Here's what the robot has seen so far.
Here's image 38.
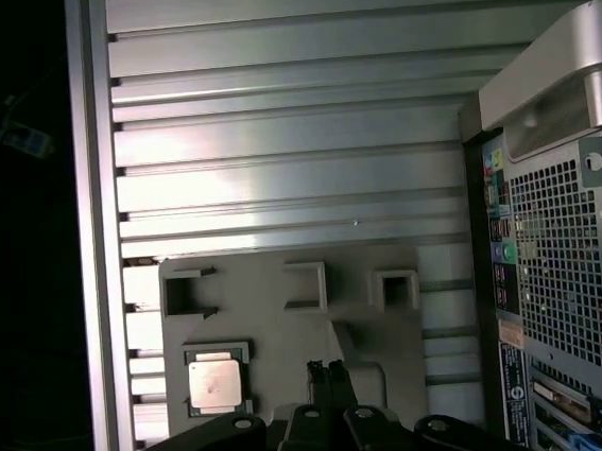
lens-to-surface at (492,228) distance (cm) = 33.3
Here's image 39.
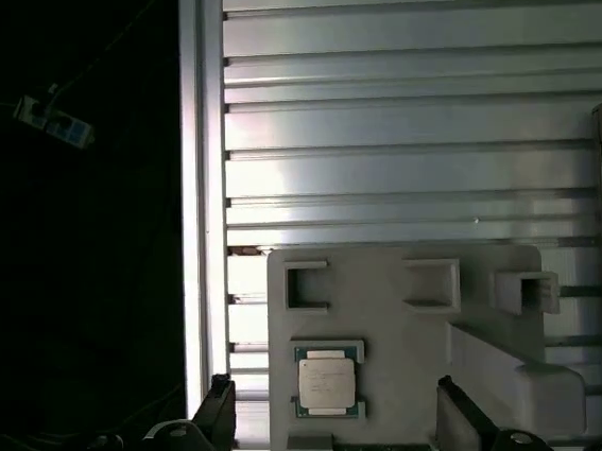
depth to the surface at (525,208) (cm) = 33.9
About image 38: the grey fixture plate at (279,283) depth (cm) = 35.2
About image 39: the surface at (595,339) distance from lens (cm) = 33.0
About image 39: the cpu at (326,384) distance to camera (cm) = 31.8
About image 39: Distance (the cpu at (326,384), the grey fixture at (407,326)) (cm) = 7.8
